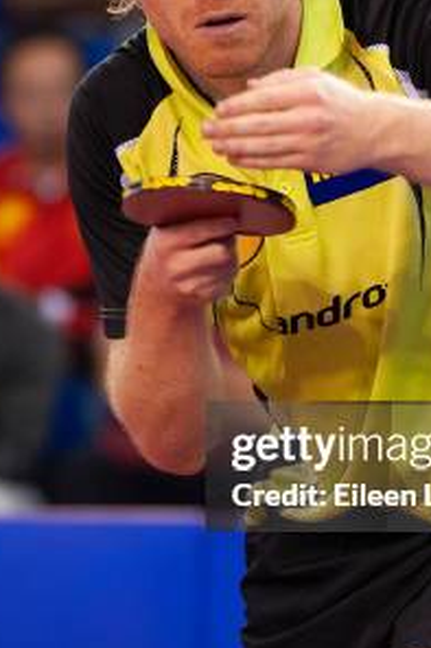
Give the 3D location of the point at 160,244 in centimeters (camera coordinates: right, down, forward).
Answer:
(-7, -9, 573)

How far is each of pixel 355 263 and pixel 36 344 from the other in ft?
21.3

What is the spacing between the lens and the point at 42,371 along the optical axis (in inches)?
498

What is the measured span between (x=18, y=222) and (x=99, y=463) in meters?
2.33

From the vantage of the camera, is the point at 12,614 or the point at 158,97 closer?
the point at 158,97

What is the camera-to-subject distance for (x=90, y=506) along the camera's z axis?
11947mm

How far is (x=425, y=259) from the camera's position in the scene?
6273 millimetres

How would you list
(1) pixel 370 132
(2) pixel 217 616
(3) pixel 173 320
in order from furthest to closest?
(2) pixel 217 616 → (3) pixel 173 320 → (1) pixel 370 132

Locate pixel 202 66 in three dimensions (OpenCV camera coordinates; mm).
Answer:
(-17, -324, 6063)

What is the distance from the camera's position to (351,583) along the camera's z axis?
648 centimetres

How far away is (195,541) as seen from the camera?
396 inches

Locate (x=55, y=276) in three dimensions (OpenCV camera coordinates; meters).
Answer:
(-0.47, -0.14, 14.06)

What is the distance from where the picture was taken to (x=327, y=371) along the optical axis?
636cm

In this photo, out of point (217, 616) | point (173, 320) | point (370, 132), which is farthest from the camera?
point (217, 616)

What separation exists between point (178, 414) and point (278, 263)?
291mm

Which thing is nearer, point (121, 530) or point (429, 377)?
point (429, 377)

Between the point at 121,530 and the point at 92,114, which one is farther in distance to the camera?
the point at 121,530

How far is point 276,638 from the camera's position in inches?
263

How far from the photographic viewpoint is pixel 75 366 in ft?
44.0

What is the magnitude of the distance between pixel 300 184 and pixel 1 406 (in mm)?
6416

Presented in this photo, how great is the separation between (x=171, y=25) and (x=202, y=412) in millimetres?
673

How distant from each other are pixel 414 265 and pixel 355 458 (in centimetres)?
86

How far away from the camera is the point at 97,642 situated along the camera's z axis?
397 inches
